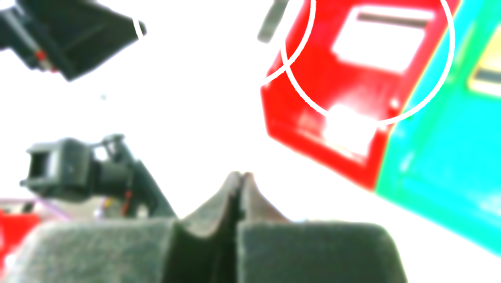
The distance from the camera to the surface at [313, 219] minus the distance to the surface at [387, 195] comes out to 3 inches.
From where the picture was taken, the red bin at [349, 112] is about 10 inches away.
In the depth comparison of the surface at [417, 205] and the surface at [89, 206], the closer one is the surface at [417, 205].
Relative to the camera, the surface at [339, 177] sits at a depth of 10 inches.
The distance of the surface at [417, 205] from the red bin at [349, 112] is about 4 inches.
